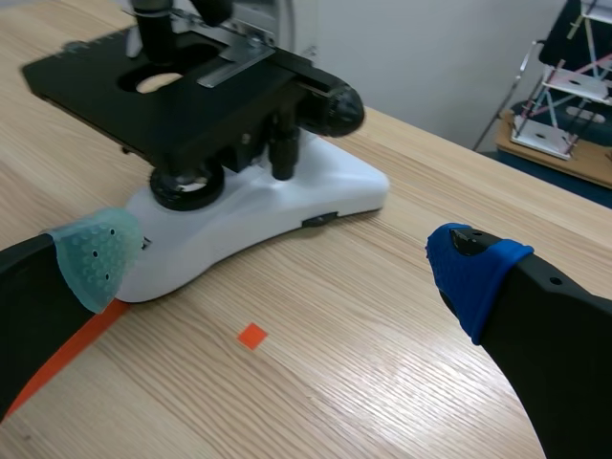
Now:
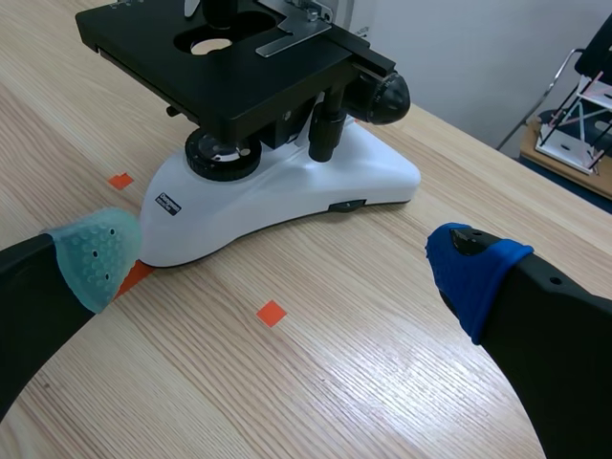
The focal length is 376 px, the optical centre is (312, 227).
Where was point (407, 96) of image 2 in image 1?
[361, 107]
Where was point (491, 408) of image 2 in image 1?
[481, 406]
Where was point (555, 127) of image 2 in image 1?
[527, 117]
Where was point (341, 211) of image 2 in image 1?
[315, 226]
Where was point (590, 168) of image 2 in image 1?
[567, 154]
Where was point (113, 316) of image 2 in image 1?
[92, 358]
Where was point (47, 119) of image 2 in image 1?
[16, 167]
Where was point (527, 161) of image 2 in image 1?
[504, 153]
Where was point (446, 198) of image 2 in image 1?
[419, 200]
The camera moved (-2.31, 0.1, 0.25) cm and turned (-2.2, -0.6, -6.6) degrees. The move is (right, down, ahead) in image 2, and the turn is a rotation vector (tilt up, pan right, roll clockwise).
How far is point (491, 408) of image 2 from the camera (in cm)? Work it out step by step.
In image 1: (481, 406)
Lens distortion: small
Without the rotation = (481, 406) rotated by (2.2, 0.6, 6.6) degrees = (462, 407)
Disparity in x = 462 - 491 = -29 px
Pixels from centre = 462 - 312 = 150 px
Depth = (focal length × move right - pixels from centre × move ahead) / disparity = (376 × (-2.31) - 150 × 0.25) / (-29) = (-868.56 - 37.5) / (-29) = -906.06 / (-29) = 31.2 cm
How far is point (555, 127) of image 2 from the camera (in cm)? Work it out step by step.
In image 1: (527, 117)
Lens distortion: small
Without the rotation = (527, 117) rotated by (2.2, 0.6, 6.6) degrees = (547, 127)
Disparity in x = 547 - 555 = -8 px, too small to triangulate
Estimated depth ≈ 105.6 cm
